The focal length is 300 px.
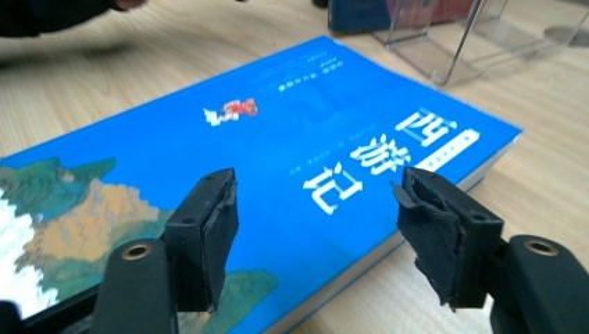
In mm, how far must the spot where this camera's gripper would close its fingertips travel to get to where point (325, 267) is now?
37

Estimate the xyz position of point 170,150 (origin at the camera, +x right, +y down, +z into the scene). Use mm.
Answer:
(-72, -9, 175)

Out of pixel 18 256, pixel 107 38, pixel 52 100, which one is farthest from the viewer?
pixel 107 38

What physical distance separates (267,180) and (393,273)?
0.08 m

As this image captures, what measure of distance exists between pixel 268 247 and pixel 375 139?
0.08 m

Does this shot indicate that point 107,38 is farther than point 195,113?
Yes

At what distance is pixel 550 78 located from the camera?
0.26 meters

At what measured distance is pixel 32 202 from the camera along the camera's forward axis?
15.3cm

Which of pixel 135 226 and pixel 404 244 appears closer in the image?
pixel 135 226

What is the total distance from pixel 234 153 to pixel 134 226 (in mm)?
62

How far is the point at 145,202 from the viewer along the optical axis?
0.15 meters

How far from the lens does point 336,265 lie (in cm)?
12.5

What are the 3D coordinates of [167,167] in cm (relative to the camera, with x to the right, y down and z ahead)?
(-7.0, 0.0, 16.7)

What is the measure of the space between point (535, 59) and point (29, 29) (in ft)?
1.54

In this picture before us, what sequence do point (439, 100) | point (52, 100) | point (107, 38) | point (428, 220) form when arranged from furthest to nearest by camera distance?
point (107, 38), point (52, 100), point (439, 100), point (428, 220)

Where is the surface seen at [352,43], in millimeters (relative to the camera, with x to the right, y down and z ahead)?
(59, -125, 307)

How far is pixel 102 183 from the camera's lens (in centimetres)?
16.1

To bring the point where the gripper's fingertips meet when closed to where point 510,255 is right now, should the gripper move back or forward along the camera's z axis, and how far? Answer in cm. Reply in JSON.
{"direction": "back", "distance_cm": 5.1}

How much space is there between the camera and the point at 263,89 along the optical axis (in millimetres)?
209

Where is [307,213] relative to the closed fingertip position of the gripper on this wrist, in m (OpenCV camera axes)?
(-0.002, 0.015, 0.030)

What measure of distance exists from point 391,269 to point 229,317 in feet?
0.28

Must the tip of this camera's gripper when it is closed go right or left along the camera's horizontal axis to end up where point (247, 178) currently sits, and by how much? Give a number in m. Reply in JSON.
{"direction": "left", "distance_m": 0.033}

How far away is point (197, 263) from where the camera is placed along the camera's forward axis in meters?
0.07

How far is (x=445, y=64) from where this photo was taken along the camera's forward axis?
0.27 metres

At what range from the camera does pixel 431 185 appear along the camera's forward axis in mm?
82

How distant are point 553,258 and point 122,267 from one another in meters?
0.08

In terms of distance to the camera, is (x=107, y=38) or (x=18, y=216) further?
(x=107, y=38)
